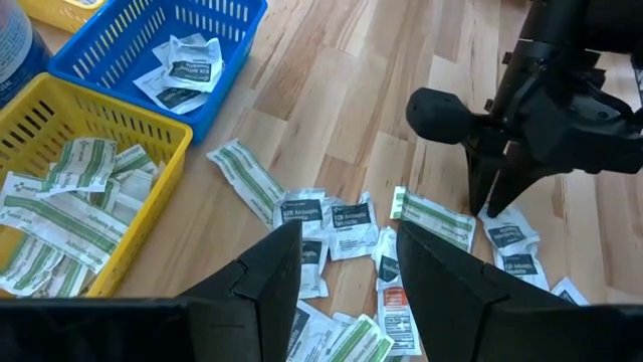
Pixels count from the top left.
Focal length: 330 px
Q: State the lateral offset of the green-and-white strip packet at (452, 225) with respect to the gripper tips.
A: Right: 4.4 inches.
Q: What's the distance to the yellow bin at (58, 112) from the camera position?
A: Approx. 9.5 inches.
Q: Looking down the gripper's axis, how far ahead of the tips is the blue bin at (105, 56)?
A: Approx. 7.5 inches.
Q: Given the gripper's current pointing direction, how far ahead of the fingertips is the green-and-white strip packet at (452, 225)?
A: Approx. 7.2 inches.
